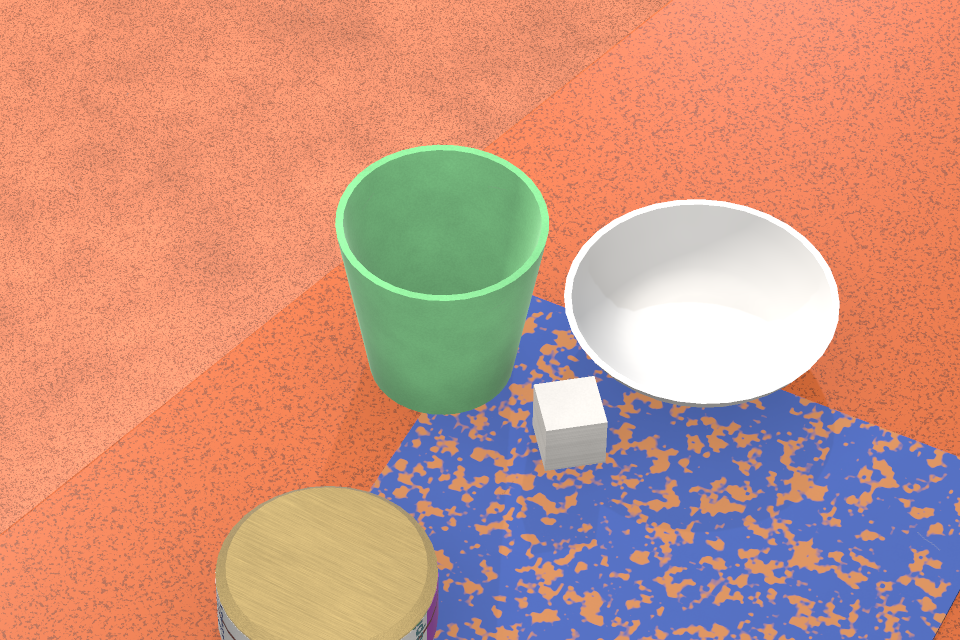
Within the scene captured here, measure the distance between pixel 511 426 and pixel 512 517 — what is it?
0.155ft

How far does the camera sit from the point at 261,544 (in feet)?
5.16

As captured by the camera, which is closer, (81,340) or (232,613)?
(232,613)

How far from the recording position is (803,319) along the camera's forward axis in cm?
168.2

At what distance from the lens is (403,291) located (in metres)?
1.59

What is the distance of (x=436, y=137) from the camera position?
3026 mm

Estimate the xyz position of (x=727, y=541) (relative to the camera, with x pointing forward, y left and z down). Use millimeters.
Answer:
(1620, -98, 87)

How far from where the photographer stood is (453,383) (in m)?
1.64

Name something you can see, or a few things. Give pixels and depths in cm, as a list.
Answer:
- cube [569, 423]: 162.7 cm

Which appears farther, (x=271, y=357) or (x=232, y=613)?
(x=271, y=357)

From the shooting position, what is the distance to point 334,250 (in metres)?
2.95

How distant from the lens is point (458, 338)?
5.300ft

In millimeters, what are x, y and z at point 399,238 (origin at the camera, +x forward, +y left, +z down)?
(1668, 33, -33)

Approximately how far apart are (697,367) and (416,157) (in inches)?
5.70

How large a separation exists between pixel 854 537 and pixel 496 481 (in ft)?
0.47

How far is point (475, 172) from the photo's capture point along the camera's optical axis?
1.65 m

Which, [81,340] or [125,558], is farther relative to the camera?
[81,340]

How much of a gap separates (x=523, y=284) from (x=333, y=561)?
5.34 inches
